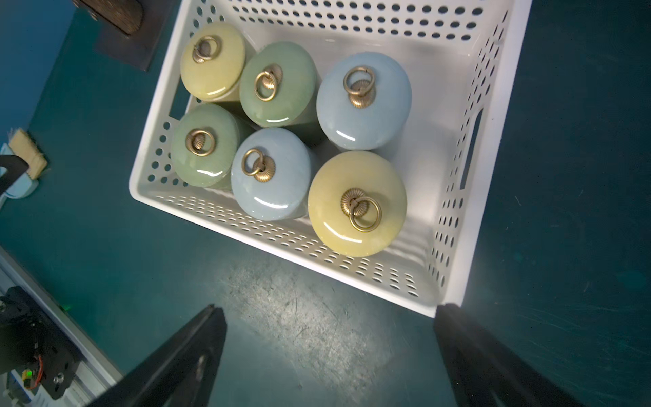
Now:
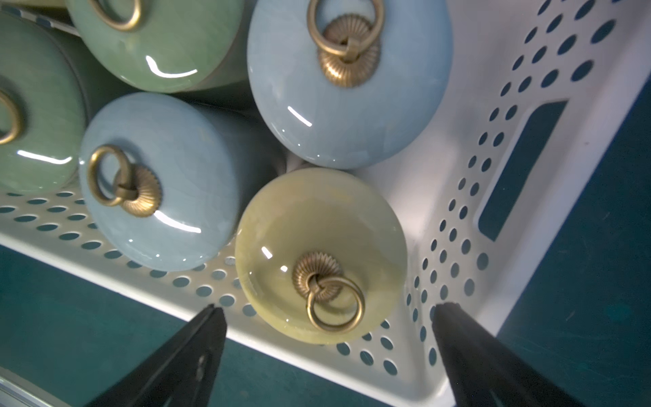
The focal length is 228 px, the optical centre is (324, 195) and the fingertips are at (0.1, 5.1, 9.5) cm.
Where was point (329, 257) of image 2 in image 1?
[360, 191]
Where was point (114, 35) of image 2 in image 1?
[260, 104]
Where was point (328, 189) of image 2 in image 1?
[357, 158]
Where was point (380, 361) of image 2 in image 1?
[405, 291]
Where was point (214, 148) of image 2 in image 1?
[300, 148]
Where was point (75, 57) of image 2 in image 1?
[236, 120]
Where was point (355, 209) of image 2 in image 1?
[371, 167]
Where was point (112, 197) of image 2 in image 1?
[251, 171]
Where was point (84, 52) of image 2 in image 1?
[241, 118]
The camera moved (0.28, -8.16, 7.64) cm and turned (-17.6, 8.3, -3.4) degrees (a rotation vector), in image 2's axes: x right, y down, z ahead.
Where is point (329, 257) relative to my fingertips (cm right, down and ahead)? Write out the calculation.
Match in image 1: (360, 191)
Lens distortion: small
With the camera's turn undone = (360, 191) rotated by (17.6, -8.3, 3.4) degrees = (330, 120)
Shift in y = 120 − 257 = -137 px
Pixels from centre = 120 − 195 = -75 px
Depth = (focal length × move down − pixels from centre × move ahead) / shift = (228 × (-8.16) − (-75) × 7.64) / (-137) = (-1860.48 − (-573)) / (-137) = -1287.48 / (-137) = 9.4 cm
Right of the camera ≈ 0.2 cm
Down from the camera ≈ 2.4 cm
Offset = (right, down, depth) − fingertips = (0.2, 2.4, 9.4) − (0.1, 5.1, 9.5) = (0.1, -2.7, -0.1) cm
Between the fingers? no
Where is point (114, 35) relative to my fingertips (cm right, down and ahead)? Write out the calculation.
Match in image 1: (260, 104)
Lens distortion: small
With the camera's turn undone = (260, 104) rotated by (17.6, -8.3, 3.4) degrees = (214, -8)
Shift in x = 214 − 114 = 100 px
Pixels from centre = 214 − 324 = -110 px
Depth = (focal length × move right − pixels from centre × move ahead) / shift = (228 × 0.28 − (-110) × 7.64) / 100 = (63.84 − (-840.4)) / 100 = 904.24 / 100 = 9.0 cm
Right of the camera ≈ -8.4 cm
Down from the camera ≈ -5.9 cm
Offset = (right, down, depth) − fingertips = (-8.4, -5.9, 9.0) − (0.1, 5.1, 9.5) = (-8.5, -11.0, -0.5) cm
Between the fingers? no
